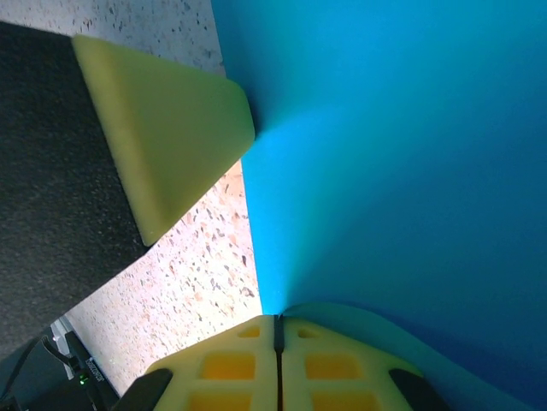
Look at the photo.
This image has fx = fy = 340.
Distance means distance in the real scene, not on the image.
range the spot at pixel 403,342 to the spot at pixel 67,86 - 7.8 centimeters
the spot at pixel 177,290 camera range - 15.3 centimeters
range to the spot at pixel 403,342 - 7.1 centimeters
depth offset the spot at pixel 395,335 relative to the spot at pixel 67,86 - 2.3 centimeters
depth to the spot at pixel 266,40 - 7.4 centimeters
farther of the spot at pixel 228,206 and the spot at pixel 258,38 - The spot at pixel 228,206
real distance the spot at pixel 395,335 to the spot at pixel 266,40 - 7.1 centimeters
